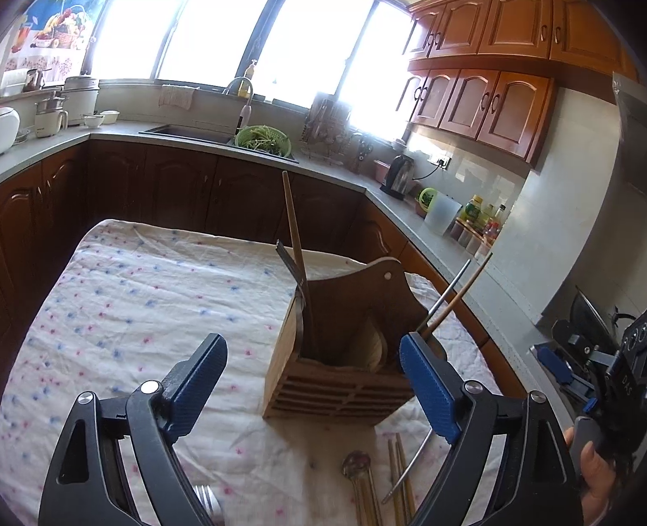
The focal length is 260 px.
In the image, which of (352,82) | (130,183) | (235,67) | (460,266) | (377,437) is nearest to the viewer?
(377,437)

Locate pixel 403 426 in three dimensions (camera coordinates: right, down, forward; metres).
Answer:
(0.109, 0.214, 0.276)

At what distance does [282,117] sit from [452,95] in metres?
1.029

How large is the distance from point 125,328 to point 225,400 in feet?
0.509

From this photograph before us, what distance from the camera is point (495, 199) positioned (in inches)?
41.69

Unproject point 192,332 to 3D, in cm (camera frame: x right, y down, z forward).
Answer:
(-16.4, 8.7, 28.3)

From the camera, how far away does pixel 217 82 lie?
1322 mm

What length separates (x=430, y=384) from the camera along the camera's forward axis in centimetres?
7.9

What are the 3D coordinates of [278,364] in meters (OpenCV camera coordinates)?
(-0.039, 0.090, 0.210)

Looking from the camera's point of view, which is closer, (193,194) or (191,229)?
(193,194)

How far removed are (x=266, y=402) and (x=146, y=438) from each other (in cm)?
21.3

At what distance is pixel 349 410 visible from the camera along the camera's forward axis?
23.2cm

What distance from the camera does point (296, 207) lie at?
3.968 ft

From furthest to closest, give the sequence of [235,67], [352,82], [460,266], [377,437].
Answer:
[352,82]
[235,67]
[460,266]
[377,437]

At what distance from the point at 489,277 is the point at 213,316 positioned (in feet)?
3.062

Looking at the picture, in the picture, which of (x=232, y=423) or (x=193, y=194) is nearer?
(x=232, y=423)

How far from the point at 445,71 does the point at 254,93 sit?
1192 mm

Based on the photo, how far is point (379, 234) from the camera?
106.1 cm

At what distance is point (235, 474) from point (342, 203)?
1202 mm

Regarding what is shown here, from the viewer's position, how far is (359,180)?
1.352m

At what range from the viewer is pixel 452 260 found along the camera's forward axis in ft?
2.527

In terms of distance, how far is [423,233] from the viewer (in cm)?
91.5

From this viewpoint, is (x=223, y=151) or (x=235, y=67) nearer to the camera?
(x=223, y=151)
